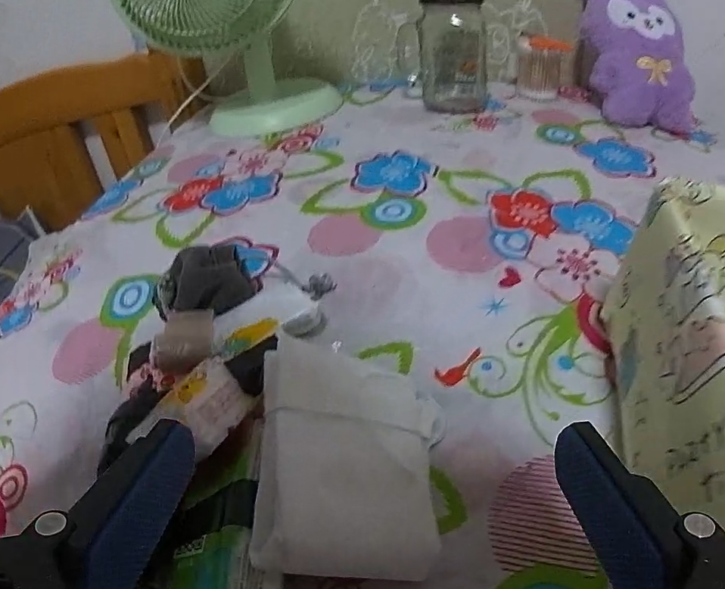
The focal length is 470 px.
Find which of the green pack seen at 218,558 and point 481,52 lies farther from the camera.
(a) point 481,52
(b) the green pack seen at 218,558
(a) point 481,52
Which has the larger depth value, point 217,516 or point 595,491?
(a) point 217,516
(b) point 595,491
(a) point 217,516
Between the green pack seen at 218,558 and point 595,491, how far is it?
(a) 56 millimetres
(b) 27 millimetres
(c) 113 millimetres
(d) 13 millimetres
(c) 113 millimetres
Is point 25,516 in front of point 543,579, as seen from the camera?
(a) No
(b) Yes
(a) No
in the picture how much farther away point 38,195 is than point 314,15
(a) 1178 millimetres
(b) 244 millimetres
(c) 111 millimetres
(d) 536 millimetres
(b) 244 millimetres
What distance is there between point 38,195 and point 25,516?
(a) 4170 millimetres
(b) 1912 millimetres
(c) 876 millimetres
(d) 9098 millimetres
(c) 876 millimetres
